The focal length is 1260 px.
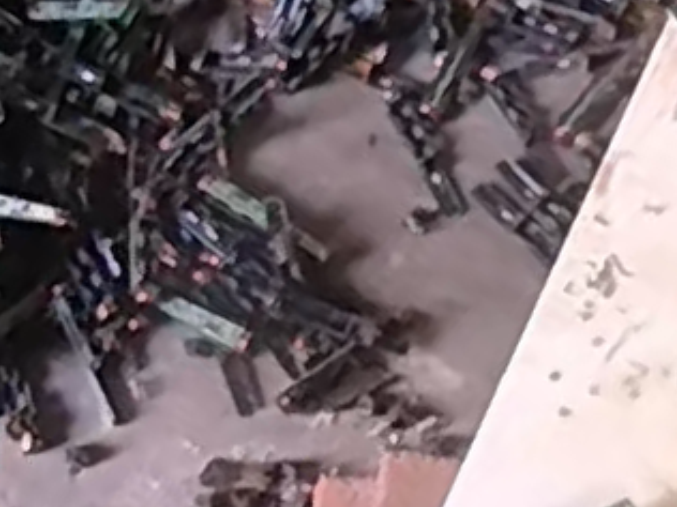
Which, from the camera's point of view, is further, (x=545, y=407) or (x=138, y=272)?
(x=138, y=272)

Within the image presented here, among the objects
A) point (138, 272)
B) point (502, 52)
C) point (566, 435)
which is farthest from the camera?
point (502, 52)

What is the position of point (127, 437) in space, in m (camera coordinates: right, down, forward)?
(-0.140, 0.123, 0.832)

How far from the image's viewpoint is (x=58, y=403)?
32.73 inches

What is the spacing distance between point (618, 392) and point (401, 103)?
54.5cm

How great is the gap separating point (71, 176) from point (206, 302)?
0.125m

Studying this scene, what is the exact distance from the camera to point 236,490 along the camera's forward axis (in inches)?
32.06

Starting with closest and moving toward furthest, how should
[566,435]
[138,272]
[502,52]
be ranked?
[566,435], [138,272], [502,52]

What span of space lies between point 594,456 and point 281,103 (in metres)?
0.563

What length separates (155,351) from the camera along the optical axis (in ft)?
2.772

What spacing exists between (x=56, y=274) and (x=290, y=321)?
6.25 inches

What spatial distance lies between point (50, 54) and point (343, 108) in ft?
0.688

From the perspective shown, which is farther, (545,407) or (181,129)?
(181,129)

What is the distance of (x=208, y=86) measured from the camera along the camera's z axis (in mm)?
913

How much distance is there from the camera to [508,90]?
0.932 metres

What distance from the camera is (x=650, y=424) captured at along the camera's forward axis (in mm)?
404

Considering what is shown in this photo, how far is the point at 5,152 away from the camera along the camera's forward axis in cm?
87.2

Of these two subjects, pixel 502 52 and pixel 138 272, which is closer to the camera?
pixel 138 272

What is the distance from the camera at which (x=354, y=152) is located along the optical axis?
0.914 metres

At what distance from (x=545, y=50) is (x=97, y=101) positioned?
1.070 feet

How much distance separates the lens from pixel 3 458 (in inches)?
32.01

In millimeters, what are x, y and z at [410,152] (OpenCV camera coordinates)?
(51, -71, 915)

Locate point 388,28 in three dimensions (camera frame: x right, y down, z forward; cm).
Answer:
(3.6, -16.1, 92.8)
